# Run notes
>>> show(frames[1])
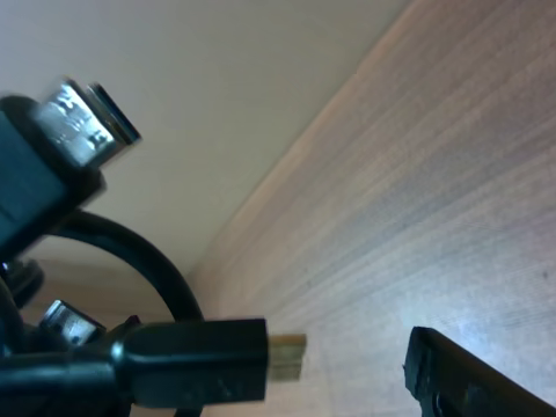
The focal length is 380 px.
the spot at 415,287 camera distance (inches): 12.5
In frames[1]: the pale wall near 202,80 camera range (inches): 18.8
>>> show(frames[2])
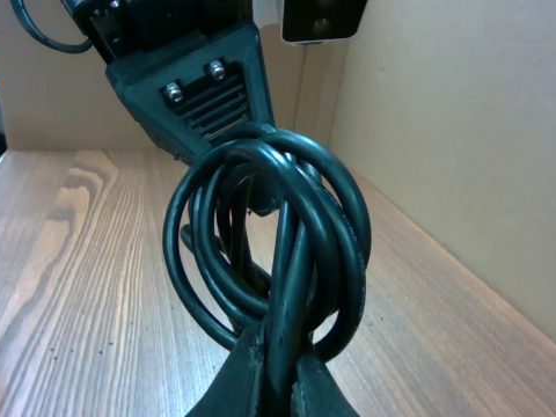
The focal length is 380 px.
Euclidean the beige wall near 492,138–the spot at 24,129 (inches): 36.9
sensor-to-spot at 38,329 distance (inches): 16.3
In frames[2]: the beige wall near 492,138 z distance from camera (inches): 21.9
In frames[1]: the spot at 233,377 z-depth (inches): 3.0
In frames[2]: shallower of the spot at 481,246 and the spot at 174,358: spot at 174,358
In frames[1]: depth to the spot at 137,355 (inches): 2.9
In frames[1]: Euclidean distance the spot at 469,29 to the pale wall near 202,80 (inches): 12.0
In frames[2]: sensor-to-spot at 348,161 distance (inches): 38.2
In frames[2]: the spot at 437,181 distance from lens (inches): 26.4
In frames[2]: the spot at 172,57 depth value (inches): 6.1
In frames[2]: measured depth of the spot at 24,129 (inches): 33.0
